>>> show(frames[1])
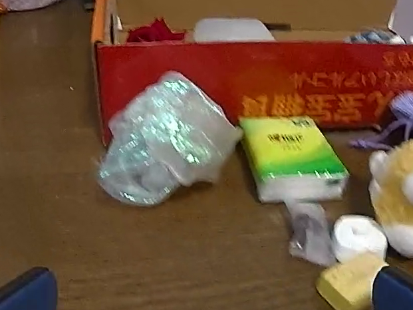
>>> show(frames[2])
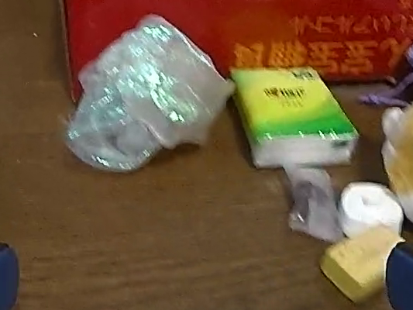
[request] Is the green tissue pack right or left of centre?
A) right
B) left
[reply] A
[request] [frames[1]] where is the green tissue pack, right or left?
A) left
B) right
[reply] B
